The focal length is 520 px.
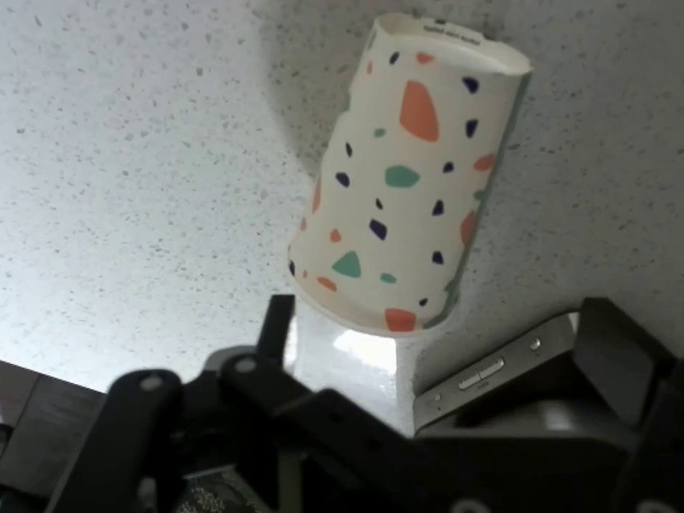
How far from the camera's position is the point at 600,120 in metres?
0.243

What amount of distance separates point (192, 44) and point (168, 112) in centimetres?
3.7

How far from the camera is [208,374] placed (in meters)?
0.119

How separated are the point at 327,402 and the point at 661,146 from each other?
0.235m

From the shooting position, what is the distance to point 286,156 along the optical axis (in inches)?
10.36

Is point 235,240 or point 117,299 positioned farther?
point 117,299

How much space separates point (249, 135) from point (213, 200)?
0.048 meters

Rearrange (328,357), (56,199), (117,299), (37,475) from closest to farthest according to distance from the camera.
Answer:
(56,199) → (117,299) → (328,357) → (37,475)

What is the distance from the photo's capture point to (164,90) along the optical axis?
240mm

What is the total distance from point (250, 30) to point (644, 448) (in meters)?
0.204

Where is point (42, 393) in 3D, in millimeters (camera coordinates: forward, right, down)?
(1355, -782, 358)

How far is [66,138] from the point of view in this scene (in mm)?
259

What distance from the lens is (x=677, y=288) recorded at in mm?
322

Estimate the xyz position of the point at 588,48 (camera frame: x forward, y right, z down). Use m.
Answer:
(0.220, 0.103, -0.087)

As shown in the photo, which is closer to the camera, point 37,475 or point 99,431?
point 99,431

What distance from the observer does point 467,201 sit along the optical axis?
8.00 inches

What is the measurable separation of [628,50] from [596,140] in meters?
0.043

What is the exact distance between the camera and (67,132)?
0.257 metres

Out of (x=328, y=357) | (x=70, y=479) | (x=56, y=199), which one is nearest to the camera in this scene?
(x=70, y=479)

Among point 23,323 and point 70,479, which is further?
point 23,323

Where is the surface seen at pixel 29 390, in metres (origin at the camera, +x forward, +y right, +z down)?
(1.423, -0.857, 0.367)

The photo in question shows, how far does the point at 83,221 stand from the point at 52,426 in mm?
1430

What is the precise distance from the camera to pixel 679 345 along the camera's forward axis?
36.3cm
